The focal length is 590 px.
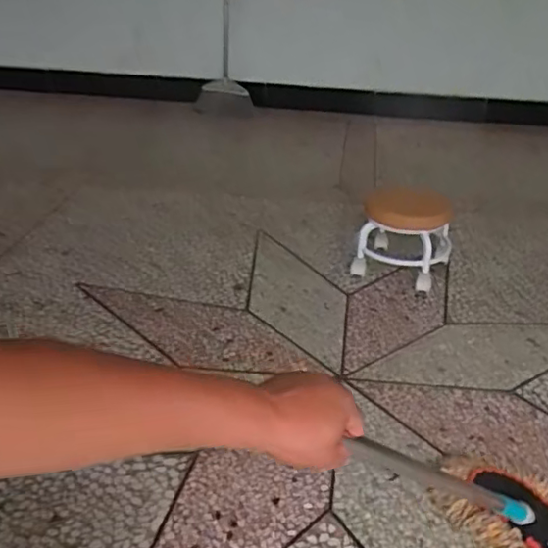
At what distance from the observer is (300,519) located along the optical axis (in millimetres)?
1023

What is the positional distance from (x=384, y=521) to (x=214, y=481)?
1.081ft

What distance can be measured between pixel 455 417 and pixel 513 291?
0.69m

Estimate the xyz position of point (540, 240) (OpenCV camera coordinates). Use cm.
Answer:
(101.7, -12.6, 219.2)

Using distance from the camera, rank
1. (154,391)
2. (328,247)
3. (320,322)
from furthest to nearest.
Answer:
(328,247), (320,322), (154,391)

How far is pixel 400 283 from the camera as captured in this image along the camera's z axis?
71.58 inches

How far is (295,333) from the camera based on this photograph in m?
1.59

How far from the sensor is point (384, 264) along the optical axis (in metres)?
1.86

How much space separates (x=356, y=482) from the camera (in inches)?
43.26

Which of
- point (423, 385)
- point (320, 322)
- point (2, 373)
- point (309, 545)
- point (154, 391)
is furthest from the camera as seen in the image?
point (320, 322)

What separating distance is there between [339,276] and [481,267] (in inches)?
19.44

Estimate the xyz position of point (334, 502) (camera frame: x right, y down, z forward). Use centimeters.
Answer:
(11.1, 42.0, 105.2)

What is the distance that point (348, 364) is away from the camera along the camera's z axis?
4.779 feet

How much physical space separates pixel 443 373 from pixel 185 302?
0.79 m

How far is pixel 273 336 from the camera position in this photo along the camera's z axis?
157.0cm

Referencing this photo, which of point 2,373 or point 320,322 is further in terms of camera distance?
point 320,322

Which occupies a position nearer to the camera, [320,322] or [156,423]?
[156,423]

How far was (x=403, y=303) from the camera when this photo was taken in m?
1.74

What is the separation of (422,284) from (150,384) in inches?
57.57

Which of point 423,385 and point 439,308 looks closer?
point 423,385

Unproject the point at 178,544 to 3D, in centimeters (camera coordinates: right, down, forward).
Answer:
(-16.1, 46.1, 99.6)

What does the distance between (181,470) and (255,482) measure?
0.486ft

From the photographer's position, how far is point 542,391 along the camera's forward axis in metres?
1.33
